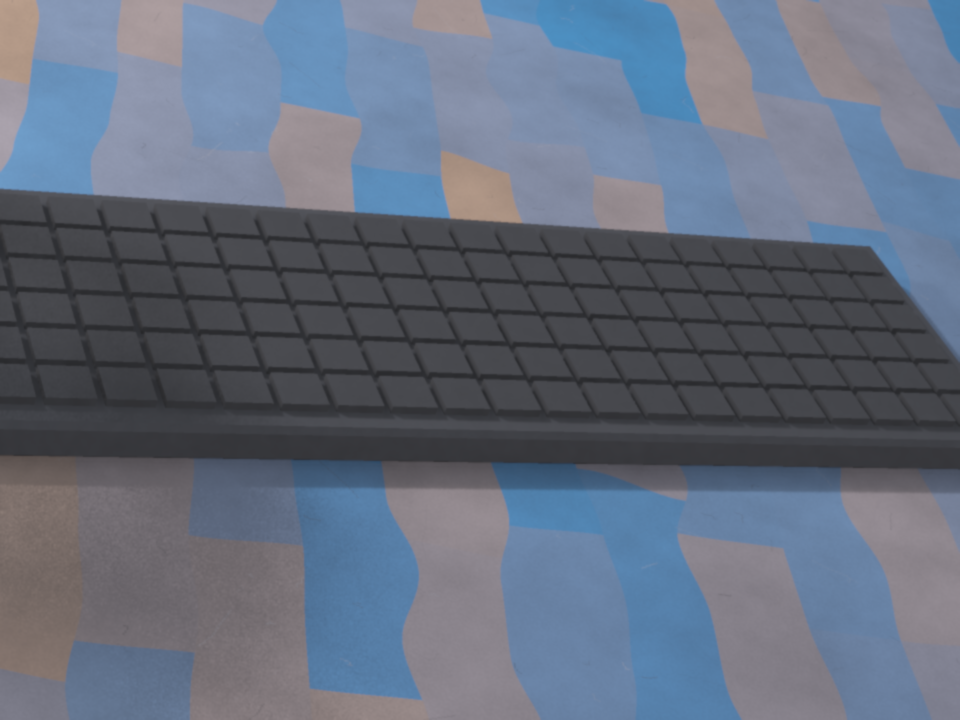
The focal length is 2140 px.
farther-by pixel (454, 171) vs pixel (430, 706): 10 in.
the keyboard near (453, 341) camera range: 29 in.
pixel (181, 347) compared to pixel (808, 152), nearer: Pixel (181, 347).
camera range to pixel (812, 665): 27 in.
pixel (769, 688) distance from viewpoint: 26 in.
